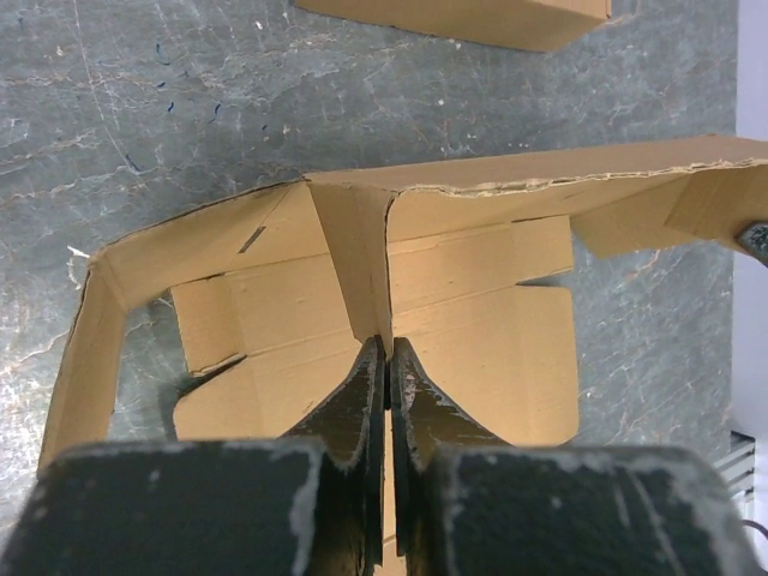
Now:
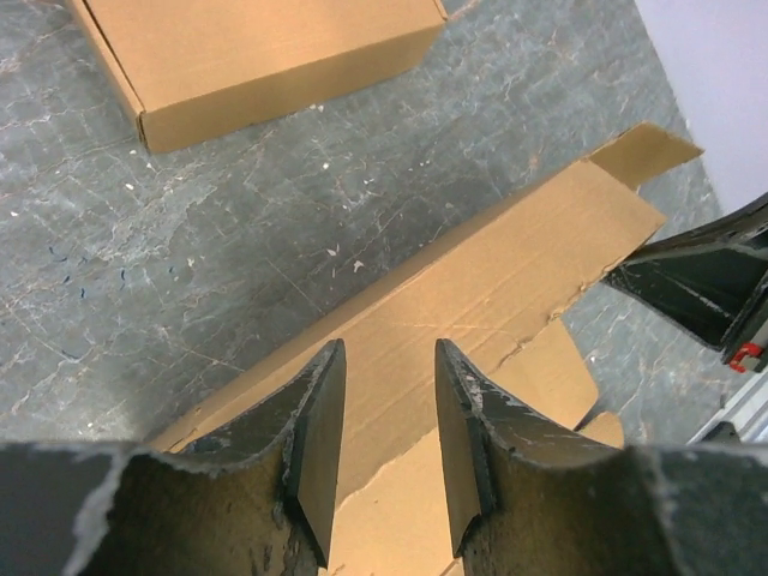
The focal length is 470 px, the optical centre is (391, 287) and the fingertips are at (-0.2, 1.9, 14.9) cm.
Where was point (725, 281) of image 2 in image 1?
out of view
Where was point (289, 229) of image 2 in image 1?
[387, 145]
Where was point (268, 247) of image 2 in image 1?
[361, 152]
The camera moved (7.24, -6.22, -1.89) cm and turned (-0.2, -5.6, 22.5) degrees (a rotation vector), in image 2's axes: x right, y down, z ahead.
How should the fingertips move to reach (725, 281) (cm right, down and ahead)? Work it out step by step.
In image 1: out of view, so can't triangulate
Estimated depth ≈ 24.5 cm
Right of the camera ≈ 17.7 cm
Down from the camera ≈ -0.3 cm
From the fingertips = (right, down, depth) − fingertips = (17.7, -0.3, 24.5) − (-0.2, 1.9, 14.9) = (17.9, -2.2, 9.6) cm
Between the fingers? no
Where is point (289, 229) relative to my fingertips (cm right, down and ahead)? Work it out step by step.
In image 1: (387, 145)
Lens distortion: small
With the camera's turn undone = (387, 145) rotated by (0.2, 5.6, -22.5) degrees = (377, 147)
Parallax in x = 377 − 289 = 88 px
Pixels from centre = 377 − 391 = -14 px
Depth = (focal length × move right − pixels from centre × move ahead) ÷ parallax = (470 × 7.24 − (-14) × (-1.89)) ÷ 88 = (3402.8 − 26.46) ÷ 88 = 3376.34 ÷ 88 = 38.4 cm
Right of the camera = (x − centre x) × depth ÷ focal length = (289 − 391) × 38.4 ÷ 470 = -8.3 cm
Down from the camera = (y − centre y) × depth ÷ focal length = (229 − 287) × 38.4 ÷ 470 = -4.7 cm
From the fingertips = (right, down, depth) − fingertips = (-8.3, -4.7, 38.4) − (-0.2, 1.9, 14.9) = (-8.1, -6.6, 23.5) cm
Between the fingers? no
